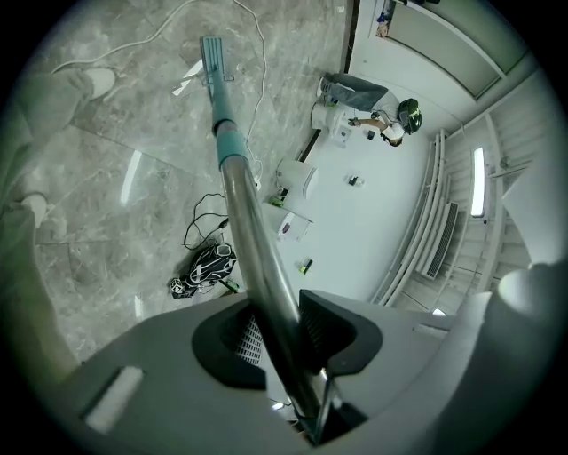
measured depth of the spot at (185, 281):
804 mm
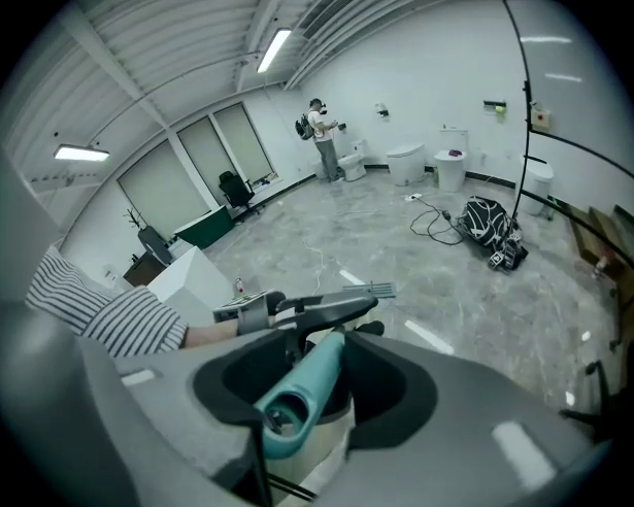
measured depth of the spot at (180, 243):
3036 mm
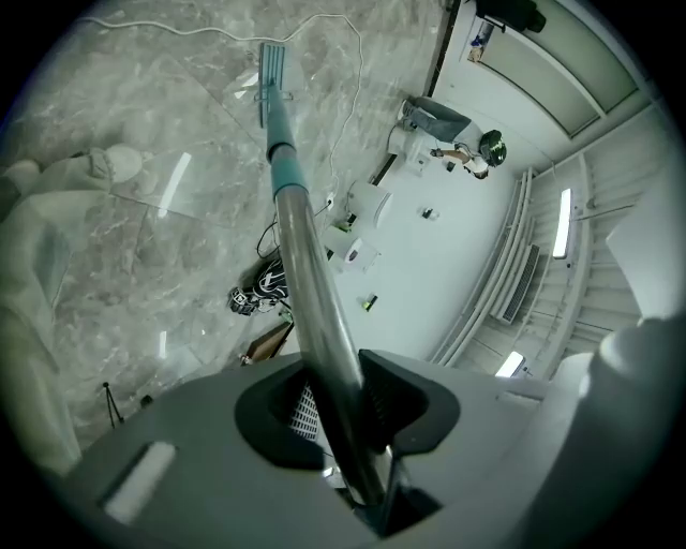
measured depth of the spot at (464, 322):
2287 mm
